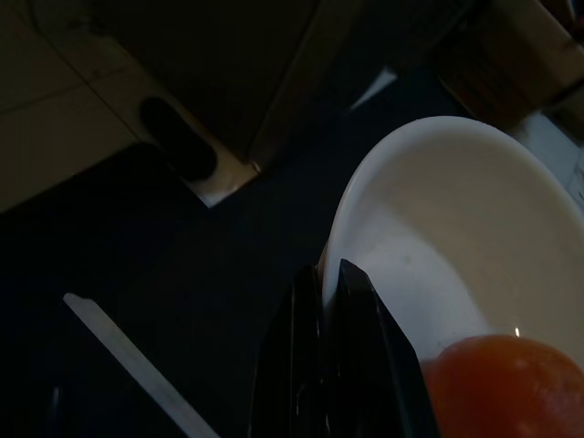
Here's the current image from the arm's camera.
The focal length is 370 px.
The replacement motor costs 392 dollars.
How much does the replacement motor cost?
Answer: The replacement motor costs 392 dollars.
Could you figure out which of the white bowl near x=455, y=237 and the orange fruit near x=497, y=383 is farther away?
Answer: The white bowl.
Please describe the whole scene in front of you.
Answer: The scene is dimly lit, with a white bowl on the right holding a round orange-red item, and your black gripper fingers at the bowl's rim. A pale narrow strip lies across the dark area on the left. Behind it are a dark boxy shape, light floor tiles and a brownish object in the top right corner.
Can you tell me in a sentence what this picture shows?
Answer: It shows your dark gripper at the rim of a white bowl that has a round, orange-red object in it.
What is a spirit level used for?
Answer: A spirit level is used to check whether a surface is perfectly horizontal or vertical.
